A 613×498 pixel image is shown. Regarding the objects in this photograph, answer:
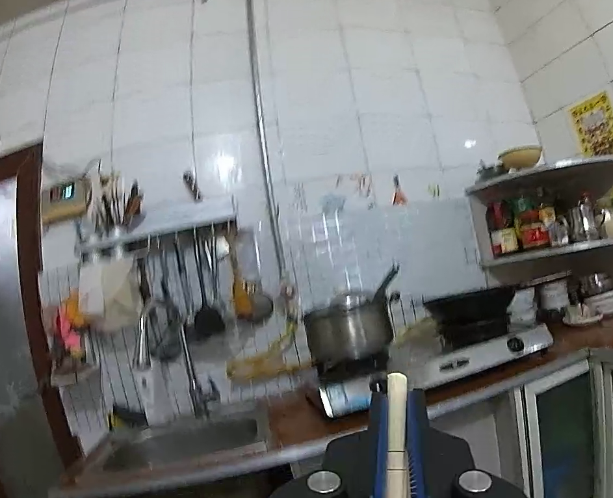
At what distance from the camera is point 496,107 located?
173.5 cm

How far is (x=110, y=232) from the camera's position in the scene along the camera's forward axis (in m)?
1.285

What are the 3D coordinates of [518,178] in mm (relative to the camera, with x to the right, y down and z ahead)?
(813, -302, 1409)

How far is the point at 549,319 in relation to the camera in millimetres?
1437

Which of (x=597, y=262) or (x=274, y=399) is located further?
(x=597, y=262)

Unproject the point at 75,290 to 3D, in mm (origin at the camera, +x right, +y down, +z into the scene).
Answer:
(-865, 115, 1302)

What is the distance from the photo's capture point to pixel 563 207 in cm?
147.6

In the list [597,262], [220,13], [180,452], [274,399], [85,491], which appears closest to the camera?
[85,491]

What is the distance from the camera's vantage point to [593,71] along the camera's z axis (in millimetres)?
1304

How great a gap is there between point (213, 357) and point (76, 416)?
624 millimetres

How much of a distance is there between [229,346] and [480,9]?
2146 mm

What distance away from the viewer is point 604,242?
45.96 inches

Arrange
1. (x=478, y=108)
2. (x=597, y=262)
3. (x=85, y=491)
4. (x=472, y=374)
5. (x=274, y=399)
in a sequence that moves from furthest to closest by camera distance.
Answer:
(x=478, y=108)
(x=597, y=262)
(x=274, y=399)
(x=472, y=374)
(x=85, y=491)

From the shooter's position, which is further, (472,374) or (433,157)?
(433,157)

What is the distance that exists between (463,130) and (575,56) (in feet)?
2.218

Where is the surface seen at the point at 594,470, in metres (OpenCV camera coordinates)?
(0.911, 0.707, 0.903)

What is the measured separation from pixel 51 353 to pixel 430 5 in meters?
2.271

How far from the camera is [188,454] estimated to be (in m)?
0.876

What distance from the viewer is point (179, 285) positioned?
1.333 m

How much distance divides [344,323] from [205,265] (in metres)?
0.555

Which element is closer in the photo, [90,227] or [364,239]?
[90,227]

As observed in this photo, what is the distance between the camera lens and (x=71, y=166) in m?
1.365

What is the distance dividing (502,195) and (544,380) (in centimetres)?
89.5
